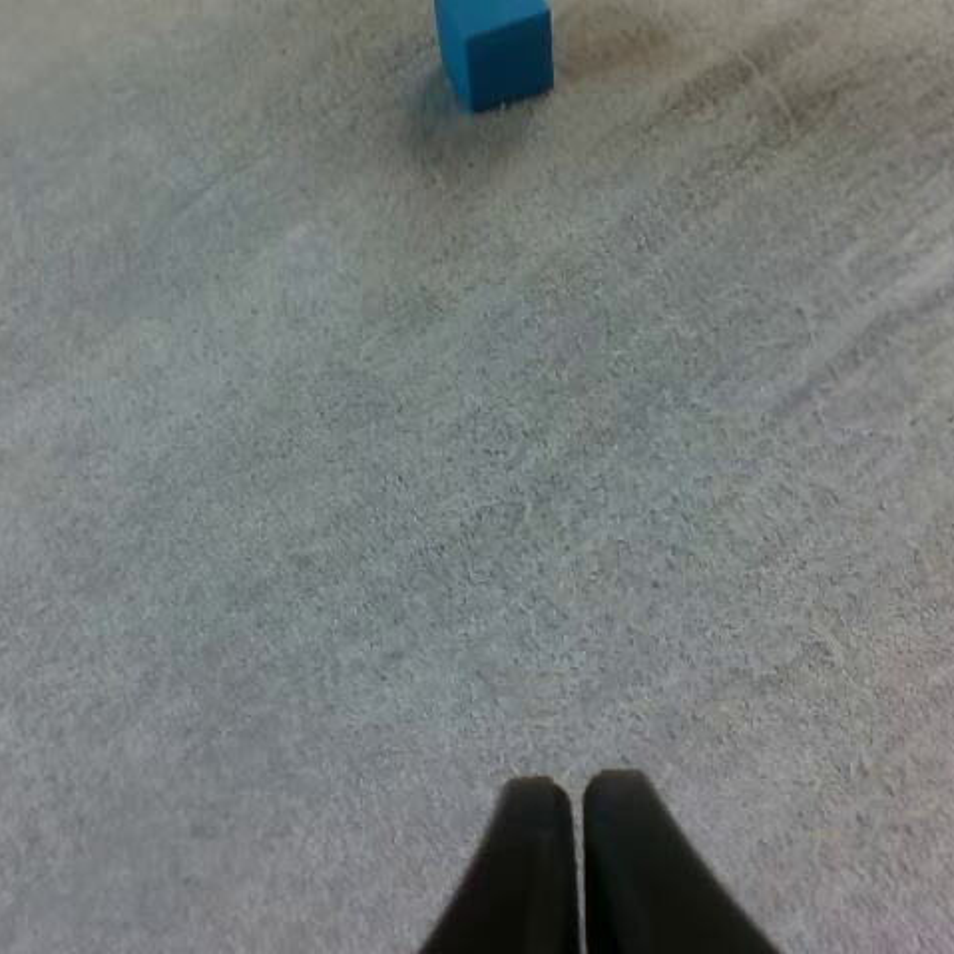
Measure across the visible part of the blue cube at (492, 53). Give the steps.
Physical size: about 4.9 cm
Edge pixels: (440, 56), (552, 51)
Size in the image = sqrt((552 - 440)^2 + (56 - 51)^2) = 112 px
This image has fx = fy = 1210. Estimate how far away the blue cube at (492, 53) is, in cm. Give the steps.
Distance = focal length * physical size / size in the image = 1210 * 4.9 / 112 = 52.9 cm
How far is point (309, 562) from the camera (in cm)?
41.7
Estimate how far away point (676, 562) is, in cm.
40.7
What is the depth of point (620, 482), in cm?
42.5
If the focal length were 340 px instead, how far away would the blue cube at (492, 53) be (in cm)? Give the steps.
Distance = focal length * physical size / size in the image = 340 * 4.9 / 112 = 14.9 cm
